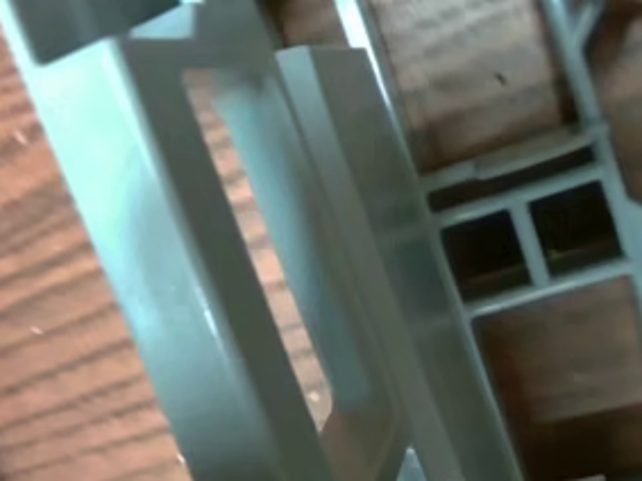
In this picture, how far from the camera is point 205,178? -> Approx. 71 millimetres.
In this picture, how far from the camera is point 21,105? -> Approx. 182 millimetres.
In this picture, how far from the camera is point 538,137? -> Approx. 149 millimetres.
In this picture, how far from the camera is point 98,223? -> Approx. 67 millimetres.
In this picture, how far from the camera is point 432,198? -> Approx. 156 millimetres.
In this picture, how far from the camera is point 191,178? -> Approx. 69 millimetres.
